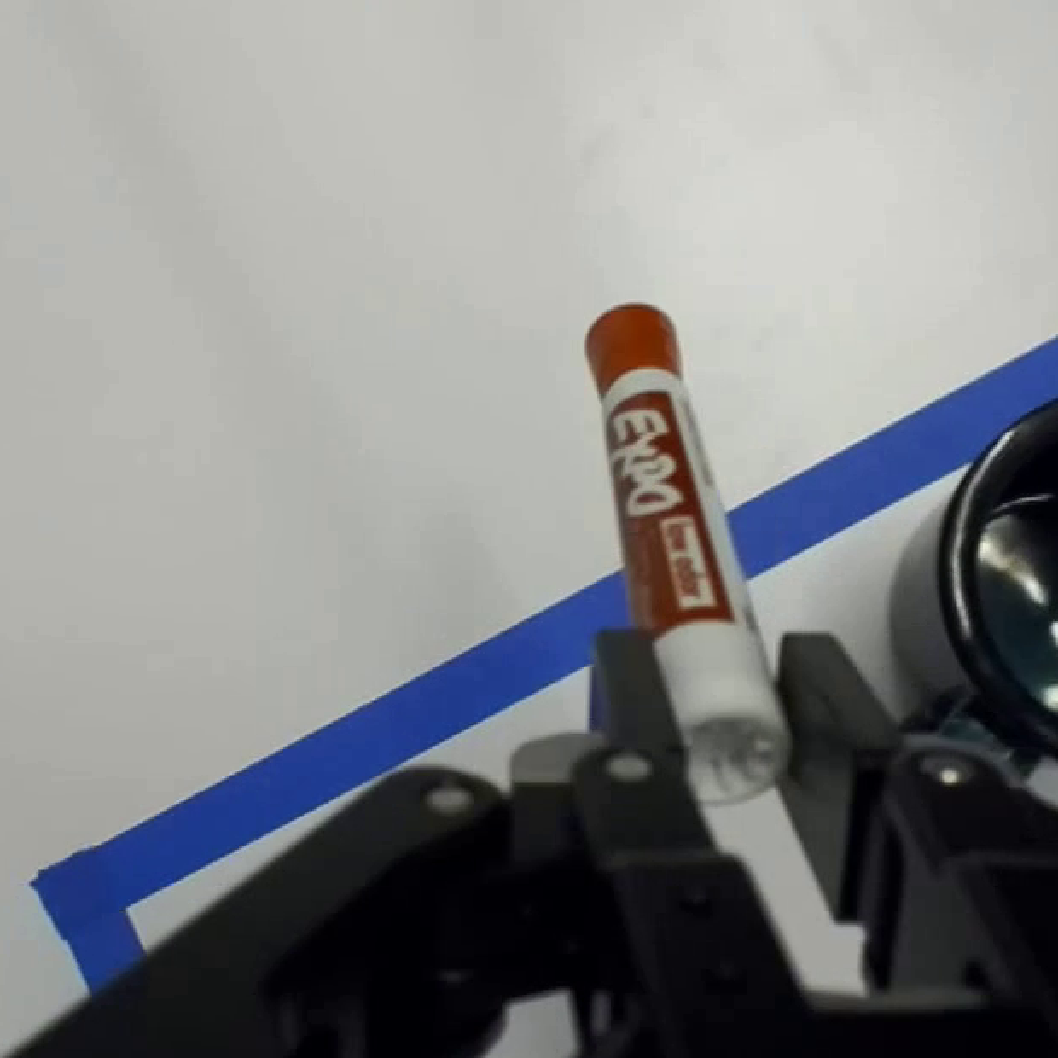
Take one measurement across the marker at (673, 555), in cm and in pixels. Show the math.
True span ≈ 1.7 cm
Endpoints: (623, 569), (731, 539)
Span in pixels = √((731 - 623)² + (569 - 539)²) = 112 px
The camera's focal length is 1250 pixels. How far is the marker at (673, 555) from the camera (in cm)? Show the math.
Depth = focal length × true span / span in pixels = 1250 × 1.7 / 112 = 19.0 cm
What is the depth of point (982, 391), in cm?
41.9
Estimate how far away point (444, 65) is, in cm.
46.2
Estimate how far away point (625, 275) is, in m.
0.443
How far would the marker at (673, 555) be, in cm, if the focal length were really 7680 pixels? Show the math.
Depth = focal length × true span / span in pixels = 7680 × 1.7 / 112 = 116.6 cm
